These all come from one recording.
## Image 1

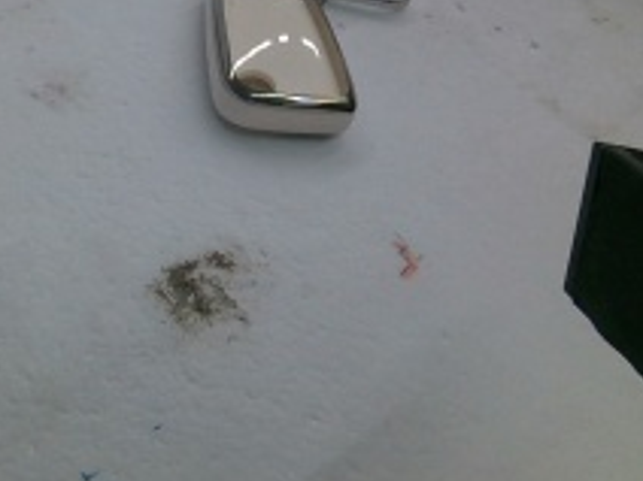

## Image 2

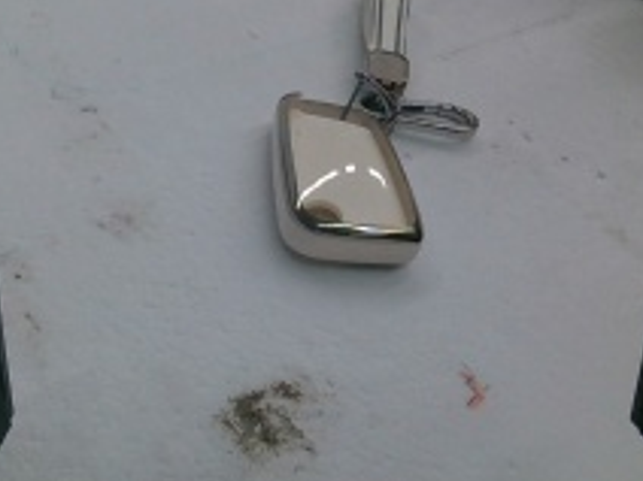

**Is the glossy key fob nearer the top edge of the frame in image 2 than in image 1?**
No.

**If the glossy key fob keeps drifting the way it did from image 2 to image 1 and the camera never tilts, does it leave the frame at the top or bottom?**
Top.

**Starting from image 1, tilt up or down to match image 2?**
Up.

